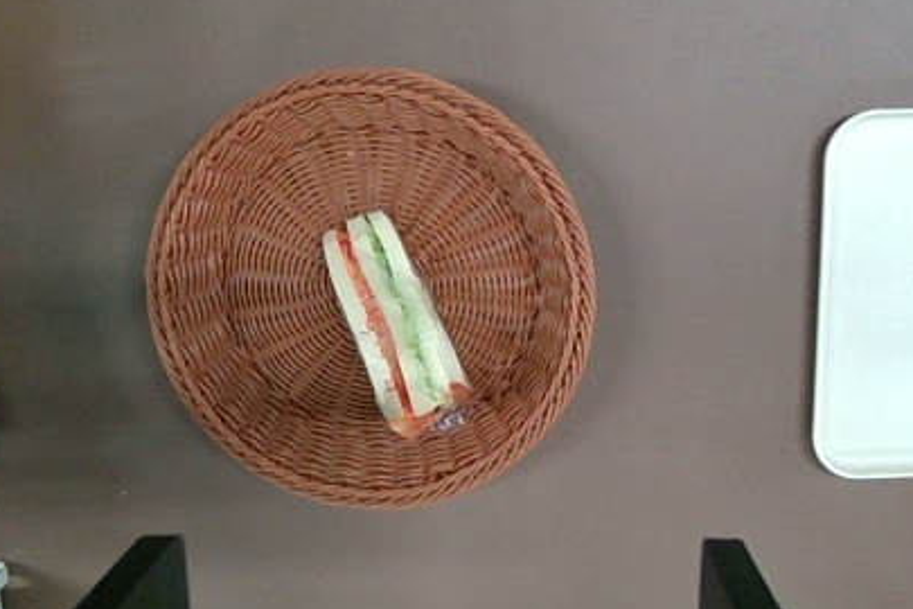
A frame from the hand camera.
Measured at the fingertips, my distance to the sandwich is 15 in.
